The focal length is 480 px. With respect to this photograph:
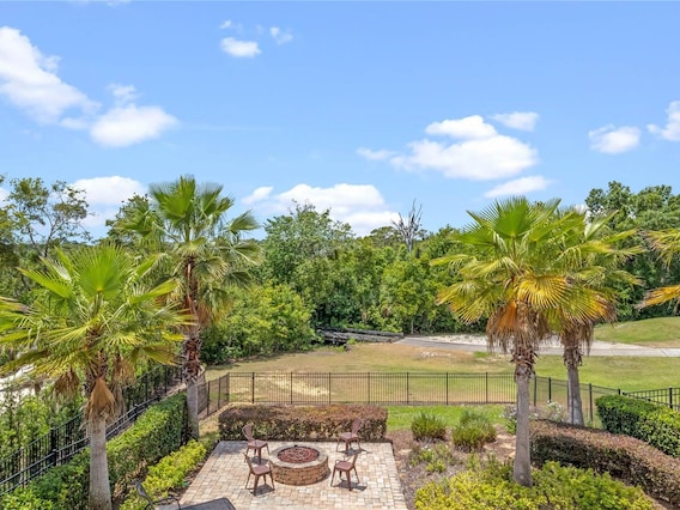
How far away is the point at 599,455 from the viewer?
10.8 m

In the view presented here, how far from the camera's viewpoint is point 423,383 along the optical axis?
2150 cm

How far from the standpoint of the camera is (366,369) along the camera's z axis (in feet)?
81.3

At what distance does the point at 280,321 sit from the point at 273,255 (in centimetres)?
813

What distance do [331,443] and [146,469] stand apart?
16.3 feet

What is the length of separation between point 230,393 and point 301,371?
5.32 metres

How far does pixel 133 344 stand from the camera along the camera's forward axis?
7.44 meters

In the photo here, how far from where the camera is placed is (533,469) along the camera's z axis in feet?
34.7

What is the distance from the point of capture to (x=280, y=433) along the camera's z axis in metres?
13.7

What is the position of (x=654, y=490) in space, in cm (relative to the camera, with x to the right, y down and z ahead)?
(621, 466, 971)

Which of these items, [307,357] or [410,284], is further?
[410,284]

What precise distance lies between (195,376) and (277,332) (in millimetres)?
16690

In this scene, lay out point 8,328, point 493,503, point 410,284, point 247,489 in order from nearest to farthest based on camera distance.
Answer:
point 8,328 < point 493,503 < point 247,489 < point 410,284

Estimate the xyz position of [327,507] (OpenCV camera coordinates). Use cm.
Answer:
(-26, 506, 964)

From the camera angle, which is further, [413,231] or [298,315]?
[413,231]

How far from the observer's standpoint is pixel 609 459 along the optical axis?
1066 cm

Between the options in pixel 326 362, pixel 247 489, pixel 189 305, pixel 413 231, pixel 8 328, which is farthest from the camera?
pixel 413 231

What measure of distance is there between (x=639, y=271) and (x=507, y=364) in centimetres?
2473

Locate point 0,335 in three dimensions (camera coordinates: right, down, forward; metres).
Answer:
(-5.26, 1.25, 7.29)

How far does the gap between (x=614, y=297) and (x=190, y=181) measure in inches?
426

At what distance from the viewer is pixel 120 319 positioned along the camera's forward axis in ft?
25.2

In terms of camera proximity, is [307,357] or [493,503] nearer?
[493,503]

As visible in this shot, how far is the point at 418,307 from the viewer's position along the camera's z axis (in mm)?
35973
